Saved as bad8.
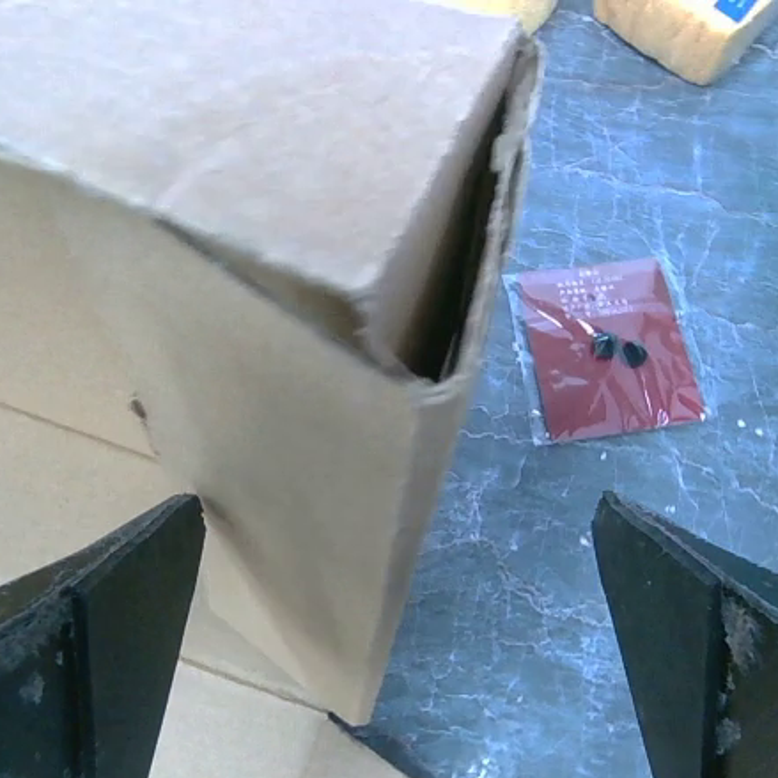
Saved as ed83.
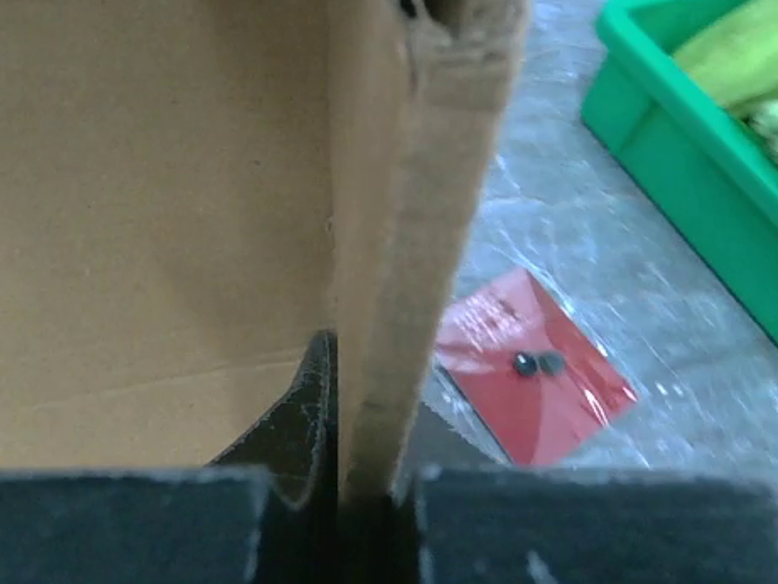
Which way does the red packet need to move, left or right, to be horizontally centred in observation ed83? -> Left.
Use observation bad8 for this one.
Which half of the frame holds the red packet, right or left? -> Right.
